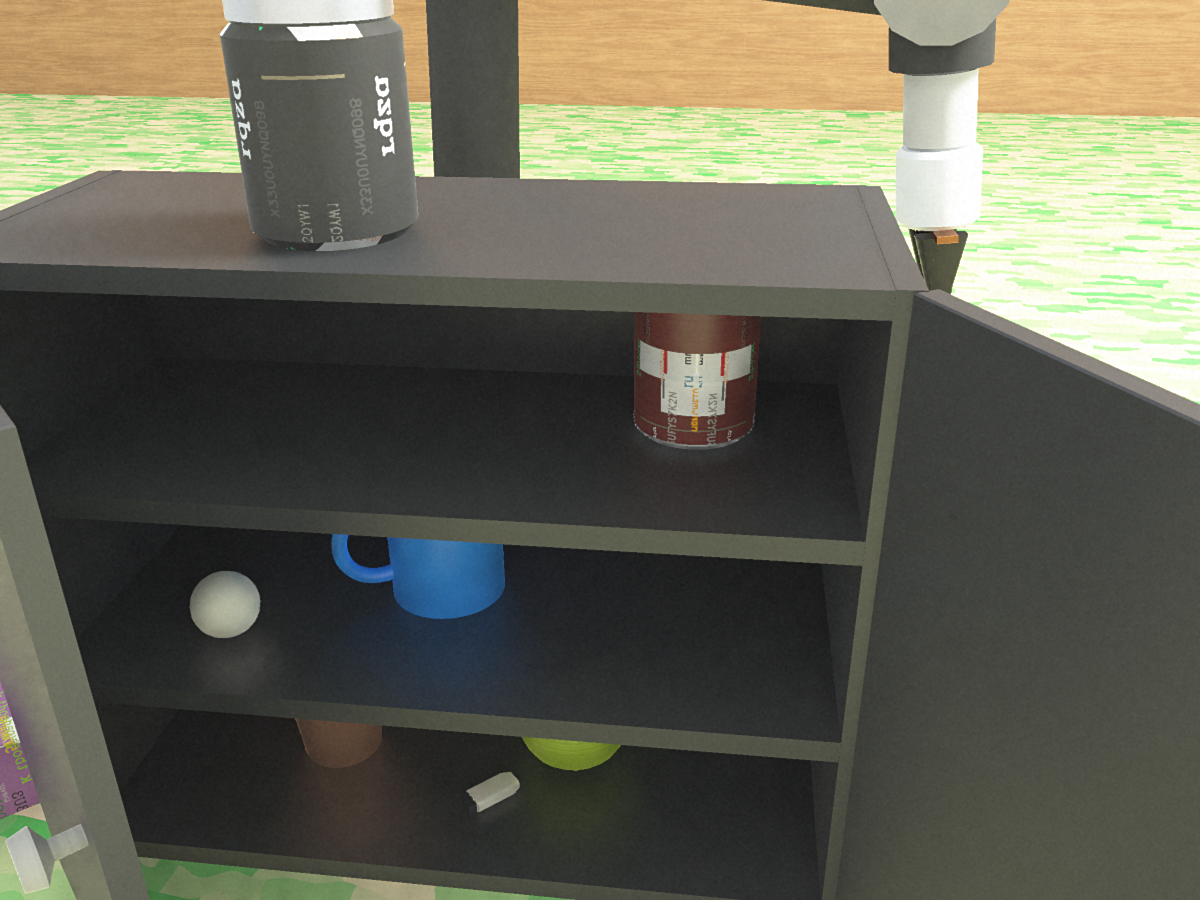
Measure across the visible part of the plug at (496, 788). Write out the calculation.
Physical span ≈ 4.1 cm
Opposite edges: (462, 806), (516, 779)
Span in pixels = √((516 - 462)² + (806 - 779)²) = 60 px
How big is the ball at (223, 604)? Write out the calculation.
Physical span ≈ 4.1 cm
Opposite edges: (190, 604), (259, 604)
Span in pixels = 259 - 190 = 69 px
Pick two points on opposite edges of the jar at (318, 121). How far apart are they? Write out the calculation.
Physical span ≈ 8.5 cm
Opposite edges: (235, 129), (409, 114)
Span in pixels = √((409 - 235)² + (129 - 114)²) = 175 px
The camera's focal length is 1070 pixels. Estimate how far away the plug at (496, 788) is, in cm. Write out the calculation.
Depth = focal length × physical span / span in pixels = 1070 × 4.1 / 60 = 73.1 cm
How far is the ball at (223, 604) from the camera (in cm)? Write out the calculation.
Depth = focal length × physical span / span in pixels = 1070 × 4.1 / 69 = 63.6 cm
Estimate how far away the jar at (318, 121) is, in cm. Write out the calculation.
Depth = focal length × physical span / span in pixels = 1070 × 8.5 / 175 = 52.0 cm
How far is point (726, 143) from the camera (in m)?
2.85
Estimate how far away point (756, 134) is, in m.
2.96
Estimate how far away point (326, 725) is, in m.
0.75
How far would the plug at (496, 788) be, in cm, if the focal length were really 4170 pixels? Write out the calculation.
Depth = focal length × physical span / span in pixels = 4170 × 4.1 / 60 = 284.9 cm
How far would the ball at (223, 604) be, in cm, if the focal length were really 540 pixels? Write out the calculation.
Depth = focal length × physical span / span in pixels = 540 × 4.1 / 69 = 32.1 cm
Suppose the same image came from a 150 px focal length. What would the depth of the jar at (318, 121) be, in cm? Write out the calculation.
Depth = focal length × physical span / span in pixels = 150 × 8.5 / 175 = 7.3 cm
